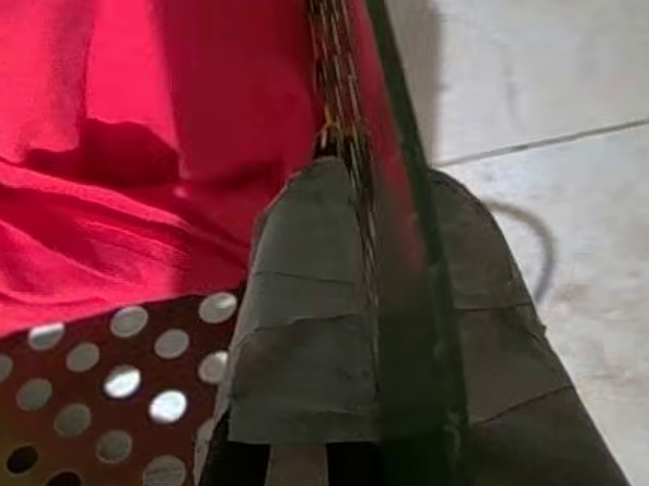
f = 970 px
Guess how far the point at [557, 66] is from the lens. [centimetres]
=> The point at [557, 66] sits about 47.8 centimetres away.
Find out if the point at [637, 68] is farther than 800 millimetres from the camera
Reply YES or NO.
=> NO.
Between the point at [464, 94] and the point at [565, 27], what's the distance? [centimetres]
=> Straight line: 5.7 centimetres.
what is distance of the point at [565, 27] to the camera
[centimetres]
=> Roughly 46.5 centimetres.
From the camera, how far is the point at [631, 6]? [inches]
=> Maybe 18.2 inches.
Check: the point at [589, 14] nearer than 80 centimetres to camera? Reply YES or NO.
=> YES.
